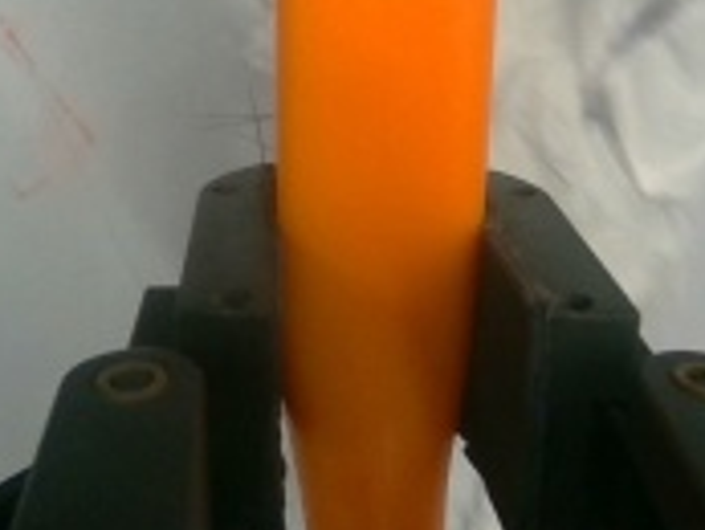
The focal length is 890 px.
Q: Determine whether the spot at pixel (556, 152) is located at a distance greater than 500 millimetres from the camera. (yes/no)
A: no
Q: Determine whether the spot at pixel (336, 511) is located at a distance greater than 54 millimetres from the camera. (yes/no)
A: yes
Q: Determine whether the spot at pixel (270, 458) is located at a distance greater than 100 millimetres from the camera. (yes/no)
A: no
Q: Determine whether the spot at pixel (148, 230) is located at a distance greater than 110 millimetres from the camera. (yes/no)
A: yes
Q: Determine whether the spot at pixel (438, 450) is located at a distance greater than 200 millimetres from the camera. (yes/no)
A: no
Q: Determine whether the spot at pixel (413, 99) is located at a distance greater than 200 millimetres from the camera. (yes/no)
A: no
